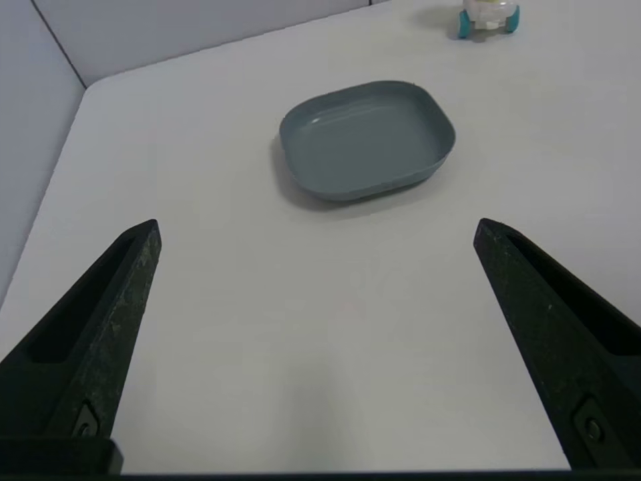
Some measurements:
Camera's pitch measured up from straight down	41°
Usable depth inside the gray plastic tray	1.7 cm
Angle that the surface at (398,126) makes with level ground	3°
